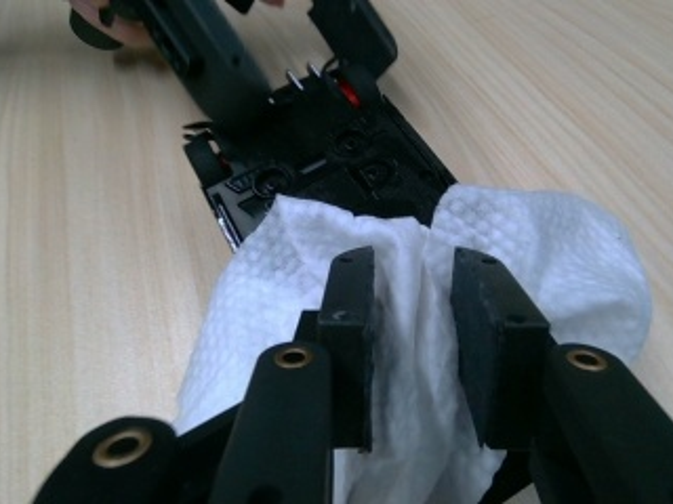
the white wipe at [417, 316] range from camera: 0.085 m
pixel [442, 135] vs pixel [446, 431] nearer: pixel [446, 431]
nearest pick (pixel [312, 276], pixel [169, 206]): pixel [312, 276]
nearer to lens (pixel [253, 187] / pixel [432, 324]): pixel [432, 324]
